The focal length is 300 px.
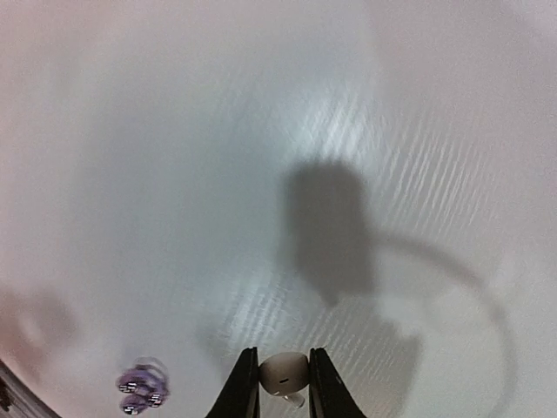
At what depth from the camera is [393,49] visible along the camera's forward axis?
0.397 feet

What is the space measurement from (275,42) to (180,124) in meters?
0.062

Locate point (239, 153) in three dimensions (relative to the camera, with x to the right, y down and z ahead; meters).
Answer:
(-0.019, -0.026, 0.138)

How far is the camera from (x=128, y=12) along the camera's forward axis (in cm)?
13.8

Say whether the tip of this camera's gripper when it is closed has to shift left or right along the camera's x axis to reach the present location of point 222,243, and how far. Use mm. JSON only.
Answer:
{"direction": "left", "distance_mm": 30}

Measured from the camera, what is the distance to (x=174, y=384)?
161 millimetres

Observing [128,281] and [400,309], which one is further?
[128,281]

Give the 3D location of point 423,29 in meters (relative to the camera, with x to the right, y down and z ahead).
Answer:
(0.071, -0.089, 0.117)

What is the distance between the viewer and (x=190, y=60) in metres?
0.136

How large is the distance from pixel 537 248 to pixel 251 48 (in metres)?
0.186

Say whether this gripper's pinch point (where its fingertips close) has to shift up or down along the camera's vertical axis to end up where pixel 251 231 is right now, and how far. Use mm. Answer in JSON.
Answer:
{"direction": "up", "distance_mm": 42}

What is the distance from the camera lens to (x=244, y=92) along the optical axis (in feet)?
0.440

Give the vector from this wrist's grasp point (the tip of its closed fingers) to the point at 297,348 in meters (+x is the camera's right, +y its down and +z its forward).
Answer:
(0.008, 0.021, 0.052)

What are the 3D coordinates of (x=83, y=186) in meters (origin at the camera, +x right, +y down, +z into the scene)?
(-0.120, -0.013, 0.154)

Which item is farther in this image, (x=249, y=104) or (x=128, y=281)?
(x=128, y=281)

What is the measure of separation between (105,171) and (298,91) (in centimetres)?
11.5

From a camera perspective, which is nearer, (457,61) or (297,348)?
(457,61)

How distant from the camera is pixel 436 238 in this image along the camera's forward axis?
0.420ft

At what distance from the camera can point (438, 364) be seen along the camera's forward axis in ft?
0.441

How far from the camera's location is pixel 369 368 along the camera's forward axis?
14.0 centimetres

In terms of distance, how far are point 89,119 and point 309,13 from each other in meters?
0.139

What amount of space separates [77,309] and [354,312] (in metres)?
0.182

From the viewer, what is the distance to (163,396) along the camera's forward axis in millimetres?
158

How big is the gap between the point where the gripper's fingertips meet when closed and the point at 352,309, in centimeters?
5.7

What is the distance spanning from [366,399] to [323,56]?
0.609 feet
